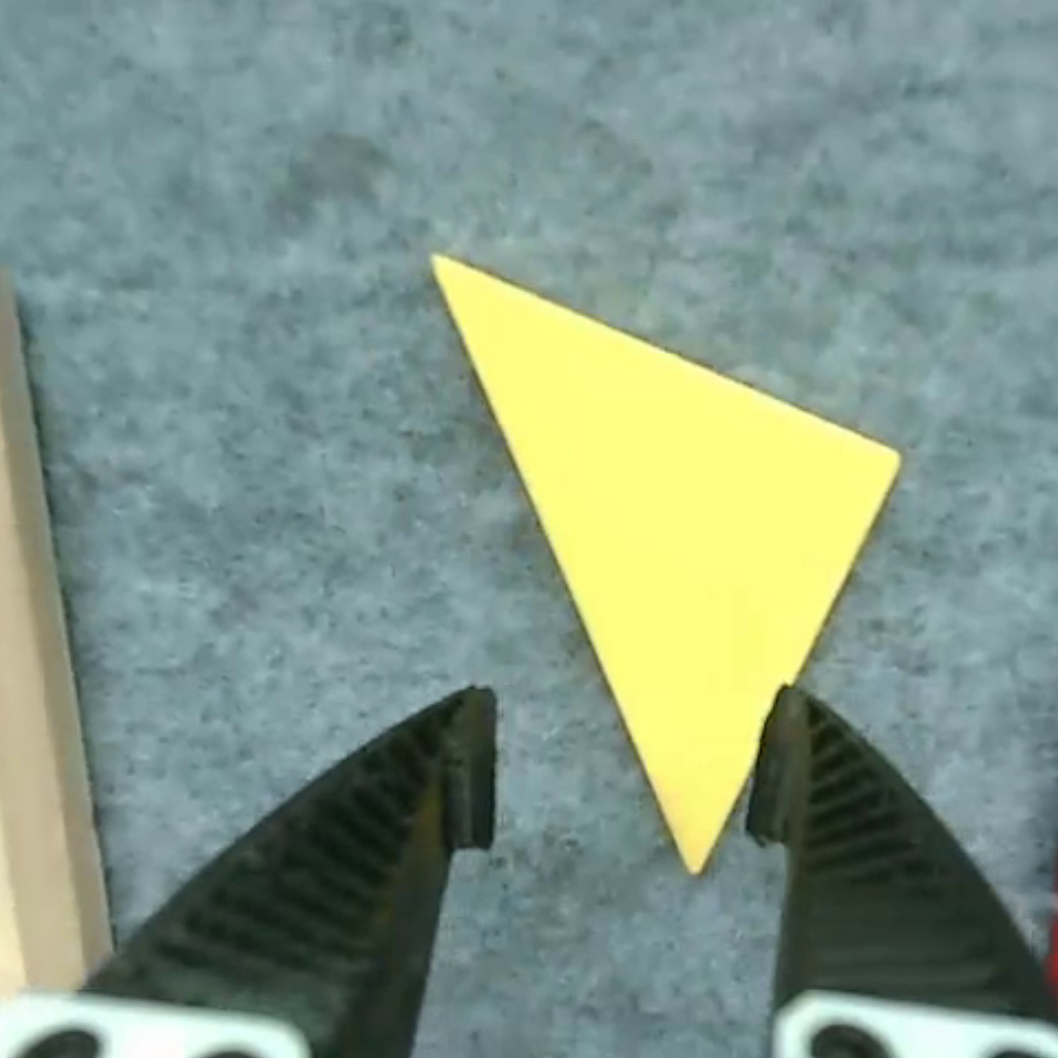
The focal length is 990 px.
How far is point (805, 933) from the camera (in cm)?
8.5
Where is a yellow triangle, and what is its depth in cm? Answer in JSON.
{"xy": [705, 509], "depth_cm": 13.8}
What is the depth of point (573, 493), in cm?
13.8
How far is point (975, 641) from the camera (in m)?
0.146
